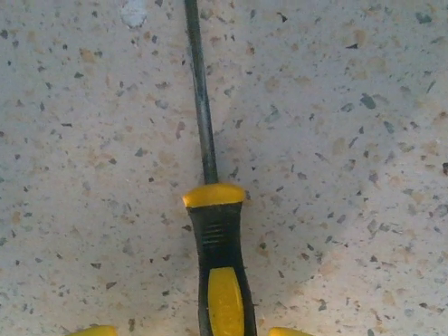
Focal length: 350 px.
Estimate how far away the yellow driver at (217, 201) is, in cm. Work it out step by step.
Real size ≈ 1.6 cm
Edges: (185, 204), (243, 199)
Apparent size = sqrt((243 - 185)^2 + (204 - 199)^2) = 58 px
Depth = focal length * real size / apparent size = 350 * 1.6 / 58 = 9.7 cm
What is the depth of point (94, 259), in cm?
11.0
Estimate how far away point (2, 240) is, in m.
0.112
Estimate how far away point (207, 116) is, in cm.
10.3
